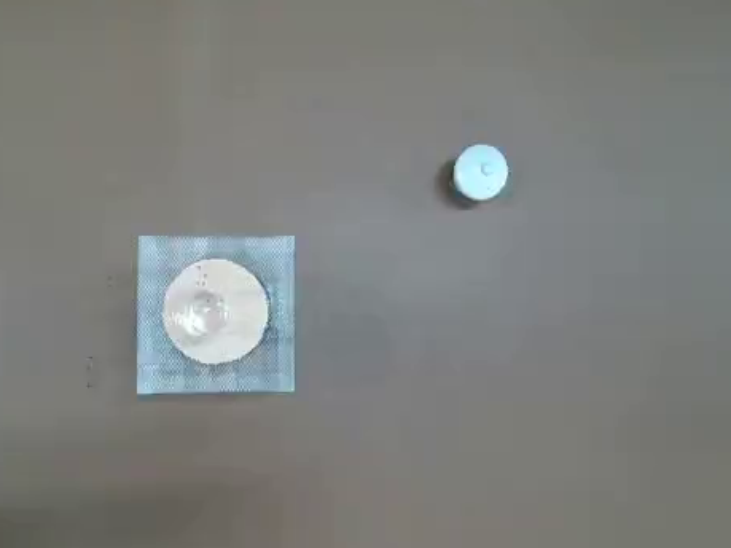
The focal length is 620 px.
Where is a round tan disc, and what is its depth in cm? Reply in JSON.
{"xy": [214, 303], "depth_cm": 48.7}
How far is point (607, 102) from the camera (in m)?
0.61
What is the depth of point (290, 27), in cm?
60.8
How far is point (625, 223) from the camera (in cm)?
61.8
